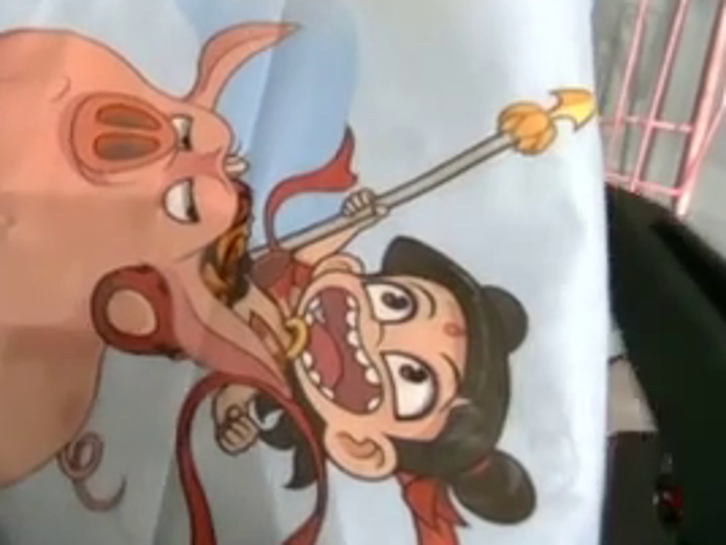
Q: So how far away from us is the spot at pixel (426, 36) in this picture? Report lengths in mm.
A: 103 mm
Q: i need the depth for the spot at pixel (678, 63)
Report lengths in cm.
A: 138.8 cm
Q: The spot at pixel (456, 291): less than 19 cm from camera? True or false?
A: true
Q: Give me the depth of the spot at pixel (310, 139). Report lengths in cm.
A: 9.8 cm
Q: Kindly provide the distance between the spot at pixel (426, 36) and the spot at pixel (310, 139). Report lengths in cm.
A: 1.9 cm
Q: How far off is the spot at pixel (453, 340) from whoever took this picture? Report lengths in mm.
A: 91 mm
